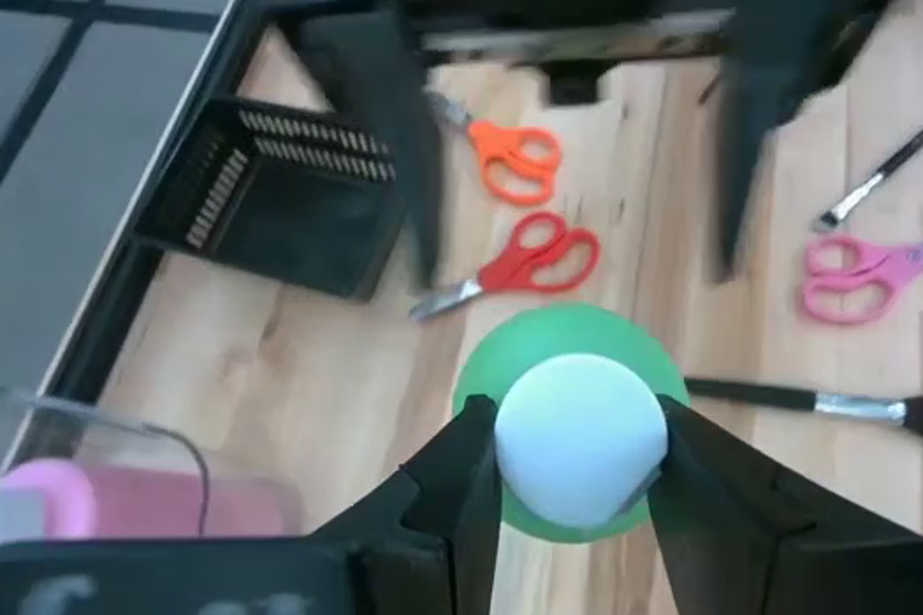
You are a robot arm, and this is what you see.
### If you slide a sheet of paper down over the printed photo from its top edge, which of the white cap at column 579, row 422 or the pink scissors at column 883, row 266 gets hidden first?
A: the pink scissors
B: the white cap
A: the pink scissors

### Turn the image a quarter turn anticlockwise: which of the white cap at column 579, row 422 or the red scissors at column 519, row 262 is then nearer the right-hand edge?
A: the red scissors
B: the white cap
B: the white cap

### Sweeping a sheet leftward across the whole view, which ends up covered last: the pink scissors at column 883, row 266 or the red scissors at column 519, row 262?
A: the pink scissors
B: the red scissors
B: the red scissors

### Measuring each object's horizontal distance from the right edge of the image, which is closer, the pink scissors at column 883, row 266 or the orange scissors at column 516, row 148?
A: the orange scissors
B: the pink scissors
B: the pink scissors

